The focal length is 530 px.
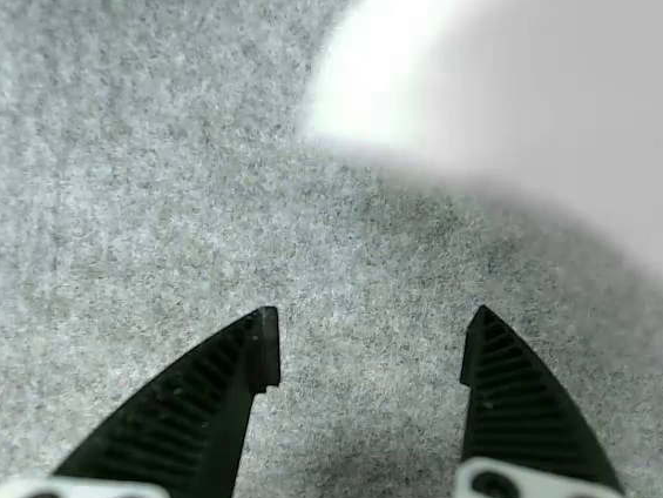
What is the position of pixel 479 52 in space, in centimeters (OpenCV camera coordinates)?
(4.4, -5.8, 16.1)

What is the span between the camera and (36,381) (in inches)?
7.13

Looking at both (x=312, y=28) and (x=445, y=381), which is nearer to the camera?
(x=312, y=28)

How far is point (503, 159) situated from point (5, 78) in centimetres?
15.3

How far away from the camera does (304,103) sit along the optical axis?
6.33 inches

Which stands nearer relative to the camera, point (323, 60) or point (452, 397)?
point (323, 60)

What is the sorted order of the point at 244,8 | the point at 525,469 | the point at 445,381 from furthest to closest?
1. the point at 445,381
2. the point at 244,8
3. the point at 525,469

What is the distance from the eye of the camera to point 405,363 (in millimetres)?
189

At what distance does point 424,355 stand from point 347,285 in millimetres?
37

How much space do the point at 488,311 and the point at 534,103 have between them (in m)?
0.074

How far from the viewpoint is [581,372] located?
195mm

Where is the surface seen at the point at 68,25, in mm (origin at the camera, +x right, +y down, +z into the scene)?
(-76, -64, 149)

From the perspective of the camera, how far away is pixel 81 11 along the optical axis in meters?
0.148

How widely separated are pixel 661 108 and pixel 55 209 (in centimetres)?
19.1

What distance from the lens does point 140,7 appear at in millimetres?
149

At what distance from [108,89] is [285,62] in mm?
53

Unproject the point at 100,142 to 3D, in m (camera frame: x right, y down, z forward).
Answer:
(-0.070, -0.032, 0.159)

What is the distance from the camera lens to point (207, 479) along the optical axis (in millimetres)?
84

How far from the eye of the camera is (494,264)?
181 mm

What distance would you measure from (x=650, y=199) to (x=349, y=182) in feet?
0.320

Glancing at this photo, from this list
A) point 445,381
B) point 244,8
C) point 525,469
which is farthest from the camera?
point 445,381

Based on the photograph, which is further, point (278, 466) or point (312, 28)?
point (278, 466)

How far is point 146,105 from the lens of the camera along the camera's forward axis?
6.18 inches
